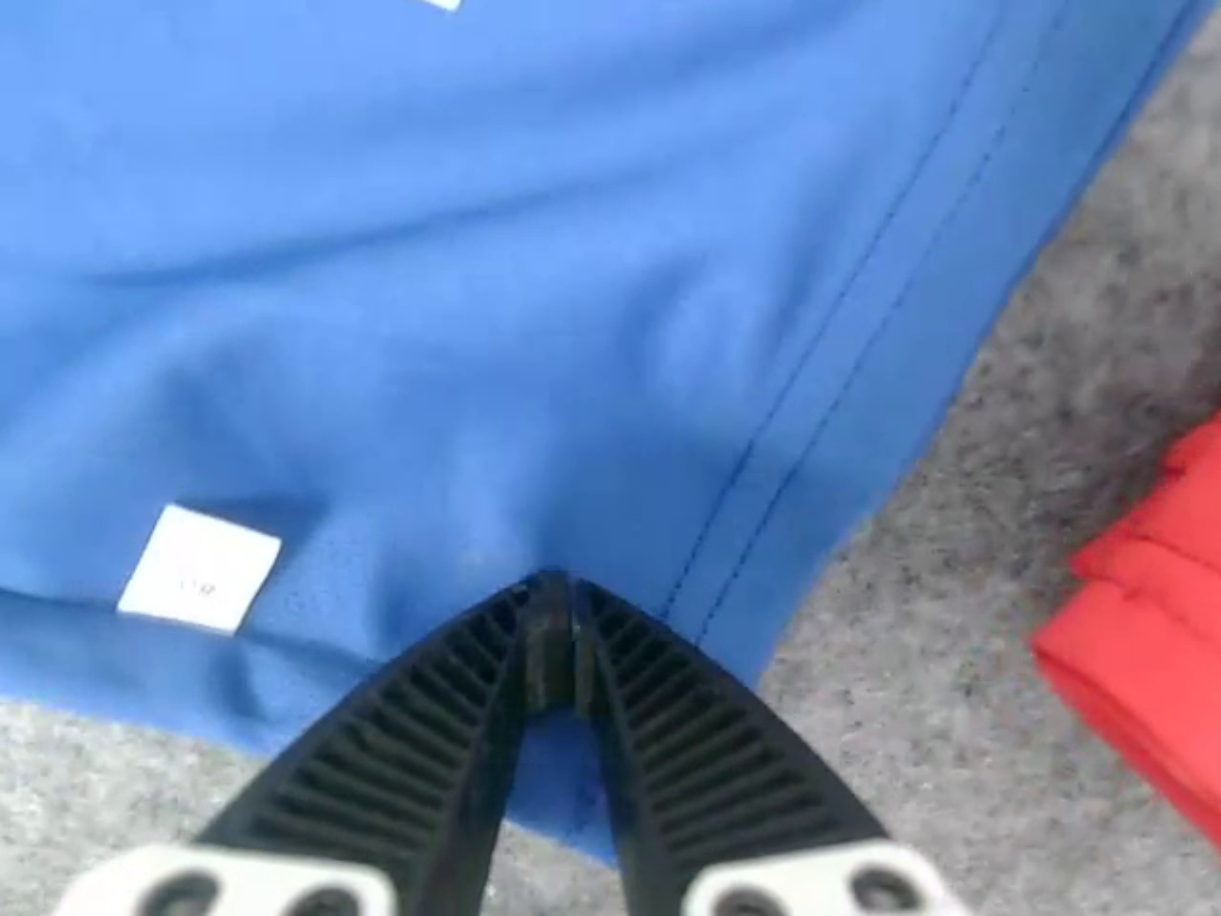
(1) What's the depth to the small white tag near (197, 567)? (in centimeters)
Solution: 12 cm
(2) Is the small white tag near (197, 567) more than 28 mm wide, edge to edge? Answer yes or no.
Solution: No
